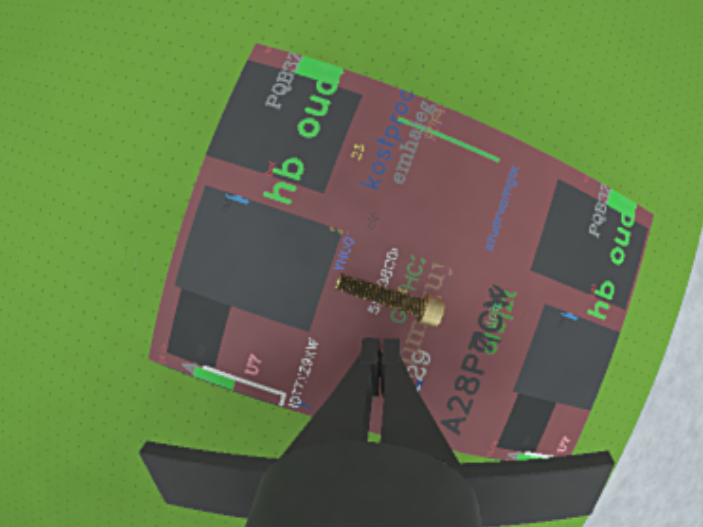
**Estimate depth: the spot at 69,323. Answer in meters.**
0.194 m

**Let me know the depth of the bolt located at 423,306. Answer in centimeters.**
16.1 cm

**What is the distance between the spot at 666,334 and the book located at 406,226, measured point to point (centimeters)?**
19.7 cm

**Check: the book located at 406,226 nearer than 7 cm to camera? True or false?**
false

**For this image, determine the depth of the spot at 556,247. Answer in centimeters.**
17.2 cm

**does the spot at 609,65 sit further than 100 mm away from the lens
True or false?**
true

